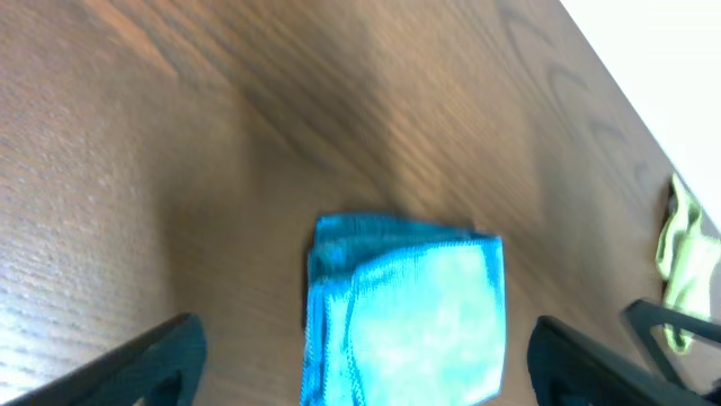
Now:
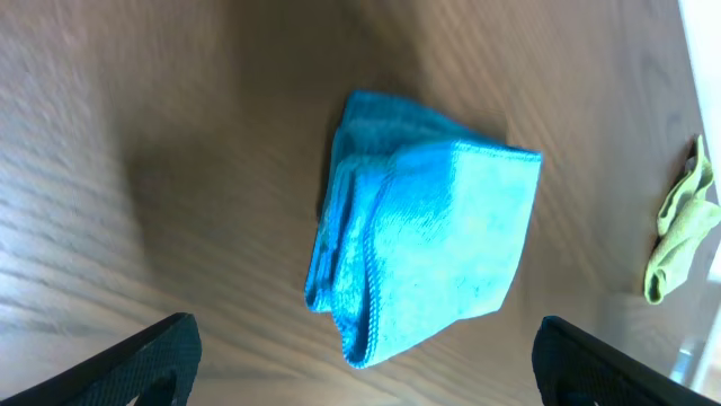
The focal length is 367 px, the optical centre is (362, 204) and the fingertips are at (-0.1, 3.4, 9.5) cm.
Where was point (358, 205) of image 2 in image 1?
[332, 322]
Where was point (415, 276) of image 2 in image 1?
[400, 375]
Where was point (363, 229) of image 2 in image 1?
[341, 341]
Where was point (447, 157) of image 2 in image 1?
[407, 263]
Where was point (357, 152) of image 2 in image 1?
[325, 274]
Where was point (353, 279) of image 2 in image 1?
[340, 386]
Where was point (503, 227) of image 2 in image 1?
[478, 313]
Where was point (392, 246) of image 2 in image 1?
[373, 350]
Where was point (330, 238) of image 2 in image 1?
[314, 353]
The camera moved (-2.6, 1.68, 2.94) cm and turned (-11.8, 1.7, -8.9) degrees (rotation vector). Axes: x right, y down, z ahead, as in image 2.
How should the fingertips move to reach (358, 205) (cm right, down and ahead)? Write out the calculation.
Match in image 1: (332, 322)
Lens distortion: small
Corrected for the turn = (332, 322) rotated by (11.8, -1.7, 8.9) degrees = (311, 237)
Parallax in x = 311 - 358 = -47 px
Pixels from centre = 311 - 362 = -51 px
Depth = (focal length × move right - pixels from centre × move ahead) / parallax = (367 × (-2.6) - (-51) × 2.94) / (-47) = (-954.2 - (-149.94)) / (-47) = -804.26 / (-47) = 17.1 cm
Right of the camera = (x - centre x) × depth / focal length = (358 - 362) × 17.1 / 367 = -0.2 cm
Down from the camera = (y - centre y) × depth / focal length = (205 - 204) × 17.1 / 367 = 0.0 cm
From the fingertips = (right, down, depth) - fingertips = (-0.2, 0.0, 17.1) - (-0.1, 3.4, 9.5) = (-0.1, -3.4, 7.6) cm
Would closing now pinch that exact spot? no
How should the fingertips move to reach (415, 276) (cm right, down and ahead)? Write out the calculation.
Match in image 1: (400, 375)
Lens distortion: small
Corrected for the turn = (400, 375) rotated by (11.8, -1.7, 8.9) degrees = (367, 293)
Parallax in x = 367 - 415 = -48 px
Pixels from centre = 367 - 362 = 5 px
Depth = (focal length × move right - pixels from centre × move ahead) / parallax = (367 × (-2.6) - 5 × 2.94) / (-48) = (-954.2 - 14.7) / (-48) = -968.9 / (-48) = 20.2 cm
Right of the camera = (x - centre x) × depth / focal length = (415 - 362) × 20.2 / 367 = 2.9 cm
Down from the camera = (y - centre y) × depth / focal length = (276 - 204) × 20.2 / 367 = 4.0 cm
From the fingertips = (right, down, depth) - fingertips = (2.9, 4.0, 20.2) - (-0.1, 3.4, 9.5) = (3.0, 0.6, 10.7) cm
Would closing now pinch that exact spot? no
